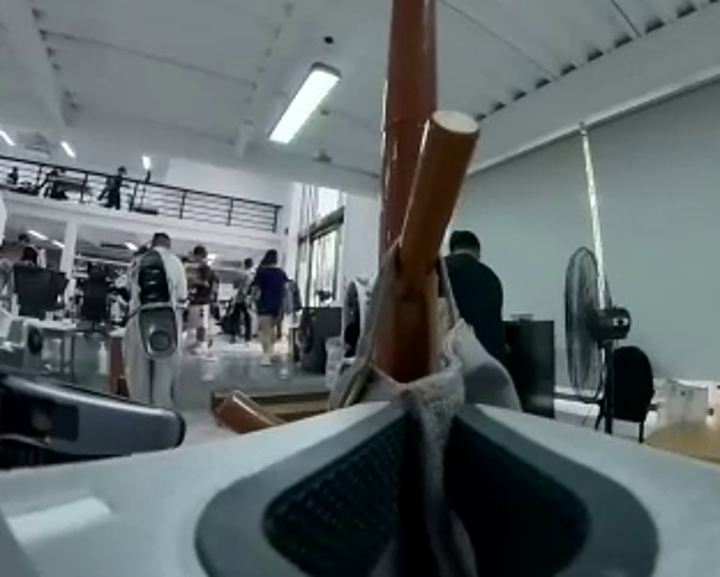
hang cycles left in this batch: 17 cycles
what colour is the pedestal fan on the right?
Black

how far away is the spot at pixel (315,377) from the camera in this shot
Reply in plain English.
4.20 meters from the camera.

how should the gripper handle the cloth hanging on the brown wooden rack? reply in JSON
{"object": "cloth", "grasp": "pinch a loose fold", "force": "light", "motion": "lift it clear of the peg before pulling away", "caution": "avoid snagging it or tipping the rack"}

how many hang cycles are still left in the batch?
There are 17 cycles left in the batch.

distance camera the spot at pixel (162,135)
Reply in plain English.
About 3.49 meters.

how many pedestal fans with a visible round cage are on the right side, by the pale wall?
Just one

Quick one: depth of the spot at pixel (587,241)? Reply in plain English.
It's roughly 2.20 meters from the lens.

